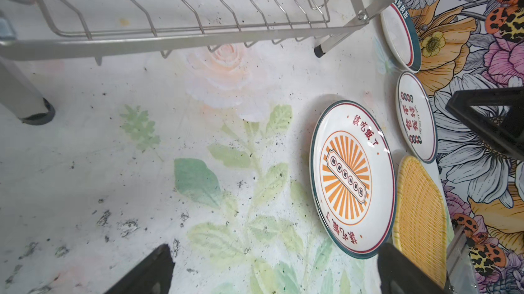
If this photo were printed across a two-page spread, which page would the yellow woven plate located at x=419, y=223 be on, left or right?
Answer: right
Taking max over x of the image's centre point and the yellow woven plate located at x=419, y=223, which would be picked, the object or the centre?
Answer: the object
